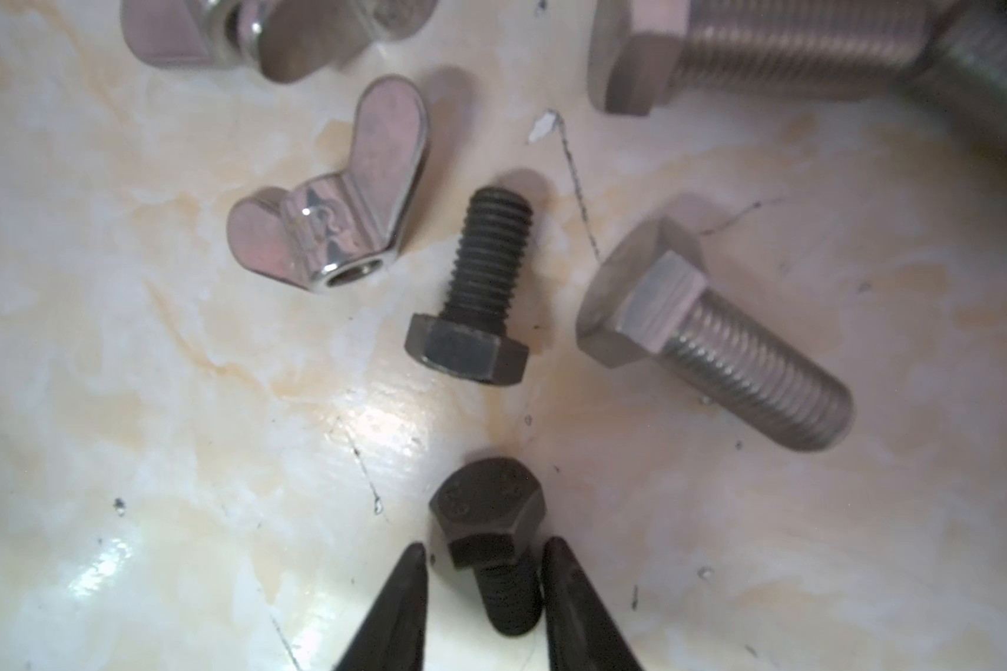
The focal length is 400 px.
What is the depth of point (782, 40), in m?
0.064
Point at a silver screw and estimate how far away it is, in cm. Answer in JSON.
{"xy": [654, 312], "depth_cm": 6.4}
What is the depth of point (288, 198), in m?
0.076
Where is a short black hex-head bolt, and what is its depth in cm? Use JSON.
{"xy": [489, 504], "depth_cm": 8.7}
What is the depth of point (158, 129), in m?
0.092
